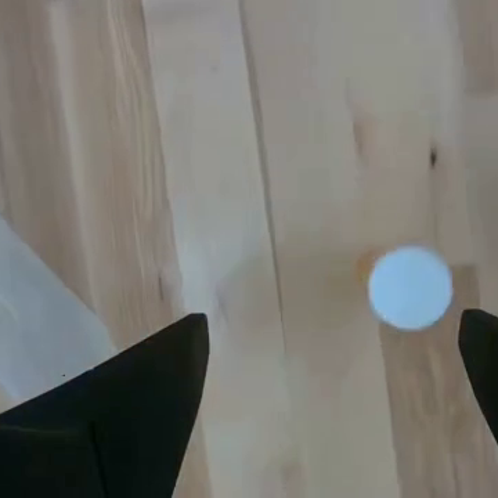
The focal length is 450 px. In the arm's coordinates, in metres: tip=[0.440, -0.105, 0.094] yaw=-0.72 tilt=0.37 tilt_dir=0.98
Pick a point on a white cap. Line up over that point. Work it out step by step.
White cap: at (411, 278)
Where the gripper would land: (324, 299)
Offset right in the image ≈ 0.026 m
Offset up in the image ≈ 0.012 m
Image right, in the arm's axes = (cos(yaw), sin(yaw)) = (cos(-0.72), sin(-0.72)) = (0.752, -0.659)
Image up, in the arm's axes = (-sin(yaw), cos(yaw)) = (0.659, 0.752)
Move = offset right × image right + offset up × image up = 0.026 × (0.752, -0.659) + 0.012 × (0.659, 0.752) = (0.027, -0.008) m
New position = tip + move = (0.440, -0.105) + (0.027, -0.008) = (0.467, -0.113) m
Length of the move = √(0.027² + (-0.008)²) = 0.028 m
Lined up before moving (within 0.02 m)? 0.028 ≥ 0.02, so no
